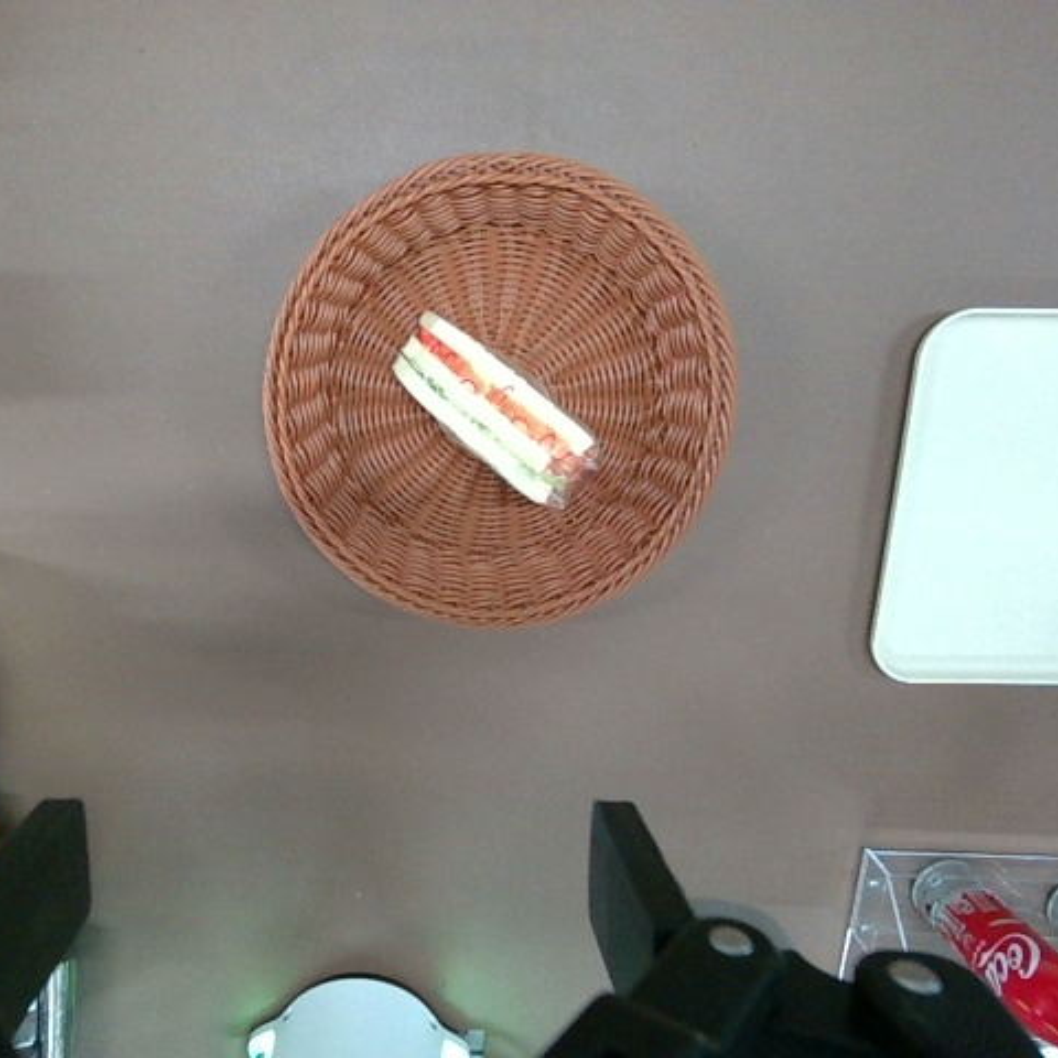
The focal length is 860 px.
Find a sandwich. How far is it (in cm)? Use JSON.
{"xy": [497, 411], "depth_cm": 49.2}
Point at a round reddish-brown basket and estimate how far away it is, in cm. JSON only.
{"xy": [358, 532], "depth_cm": 57.6}
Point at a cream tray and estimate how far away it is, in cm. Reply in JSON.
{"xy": [999, 508], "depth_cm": 59.2}
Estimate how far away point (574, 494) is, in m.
0.59
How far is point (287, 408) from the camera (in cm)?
54.2
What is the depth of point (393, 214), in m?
0.51
